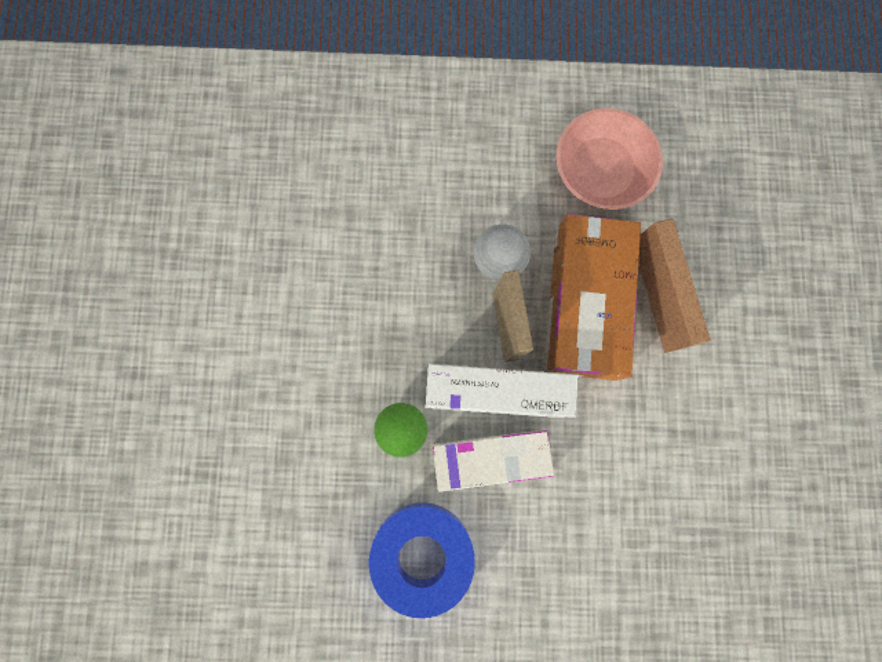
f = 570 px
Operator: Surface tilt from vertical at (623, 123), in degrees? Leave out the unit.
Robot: 35
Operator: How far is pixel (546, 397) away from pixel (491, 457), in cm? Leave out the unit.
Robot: 6.0
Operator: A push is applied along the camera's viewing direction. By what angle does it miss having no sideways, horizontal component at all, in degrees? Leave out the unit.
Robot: 9
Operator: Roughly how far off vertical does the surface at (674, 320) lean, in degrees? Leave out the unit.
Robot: 0
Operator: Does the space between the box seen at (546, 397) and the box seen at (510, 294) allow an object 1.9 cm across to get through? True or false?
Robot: false
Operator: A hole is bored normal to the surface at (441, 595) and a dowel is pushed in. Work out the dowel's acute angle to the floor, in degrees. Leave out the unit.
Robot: 90
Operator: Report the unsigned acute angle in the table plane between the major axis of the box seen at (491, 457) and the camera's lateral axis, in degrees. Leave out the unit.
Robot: 7
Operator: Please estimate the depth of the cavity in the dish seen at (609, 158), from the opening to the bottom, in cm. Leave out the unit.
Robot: 1.6
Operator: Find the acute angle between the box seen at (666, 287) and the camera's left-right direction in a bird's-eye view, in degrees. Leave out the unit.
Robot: 77
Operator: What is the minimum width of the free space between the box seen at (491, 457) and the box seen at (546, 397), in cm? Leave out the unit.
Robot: 0.9
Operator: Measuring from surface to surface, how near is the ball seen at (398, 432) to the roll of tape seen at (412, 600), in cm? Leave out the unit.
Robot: 3.3
